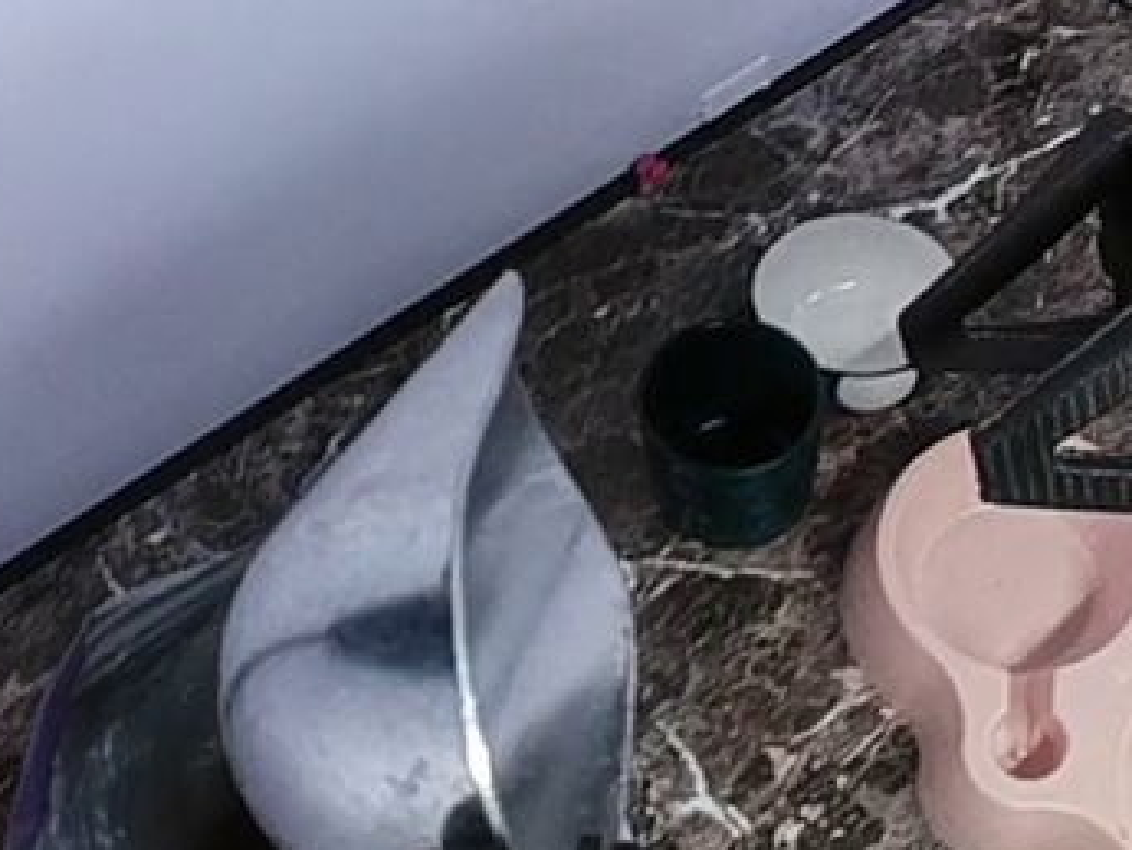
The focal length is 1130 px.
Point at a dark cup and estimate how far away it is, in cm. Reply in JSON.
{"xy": [730, 395], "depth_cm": 56.4}
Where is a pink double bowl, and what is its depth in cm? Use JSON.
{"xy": [1123, 733], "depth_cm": 39.7}
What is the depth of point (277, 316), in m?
0.670
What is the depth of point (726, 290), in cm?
66.5
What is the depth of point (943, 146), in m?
0.708
